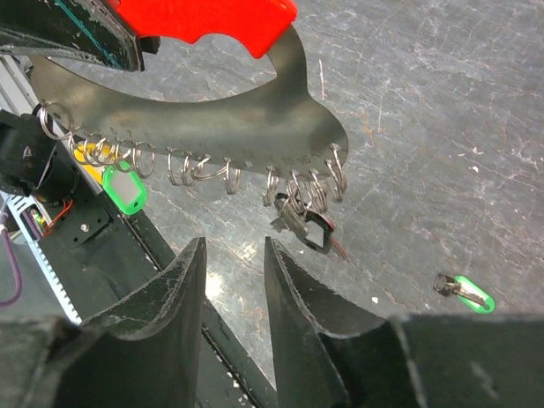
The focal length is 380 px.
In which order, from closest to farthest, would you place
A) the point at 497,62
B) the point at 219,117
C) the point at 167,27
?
the point at 167,27
the point at 219,117
the point at 497,62

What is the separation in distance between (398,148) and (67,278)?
1.516 ft

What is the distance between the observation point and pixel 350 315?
0.078m

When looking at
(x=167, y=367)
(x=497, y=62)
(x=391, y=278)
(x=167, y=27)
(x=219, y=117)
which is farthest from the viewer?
(x=497, y=62)

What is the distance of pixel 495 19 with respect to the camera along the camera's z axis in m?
0.551

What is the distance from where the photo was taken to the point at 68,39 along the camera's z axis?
12.4cm

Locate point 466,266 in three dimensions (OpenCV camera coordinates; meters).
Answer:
(0.217, 0.070, 0.444)

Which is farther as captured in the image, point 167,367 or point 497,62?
point 497,62

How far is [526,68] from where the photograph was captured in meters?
0.521

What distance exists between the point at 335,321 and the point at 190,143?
0.115 metres

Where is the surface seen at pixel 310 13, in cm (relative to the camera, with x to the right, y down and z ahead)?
(5.9, -29.4, 59.0)

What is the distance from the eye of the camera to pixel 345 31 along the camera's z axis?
0.572 meters

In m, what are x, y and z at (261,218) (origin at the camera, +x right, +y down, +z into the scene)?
(-0.015, 0.019, 0.485)

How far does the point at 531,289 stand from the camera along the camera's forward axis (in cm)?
43.1

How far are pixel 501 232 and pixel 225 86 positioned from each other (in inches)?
15.89

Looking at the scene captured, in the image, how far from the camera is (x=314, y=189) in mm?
156

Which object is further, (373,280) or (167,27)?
(373,280)

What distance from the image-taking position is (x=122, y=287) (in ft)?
1.536

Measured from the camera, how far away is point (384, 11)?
1.895 ft

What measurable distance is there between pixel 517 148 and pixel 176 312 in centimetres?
52.4

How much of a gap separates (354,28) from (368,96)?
12.1cm

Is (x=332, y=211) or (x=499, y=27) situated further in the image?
(x=499, y=27)

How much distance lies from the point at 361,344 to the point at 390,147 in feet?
1.602
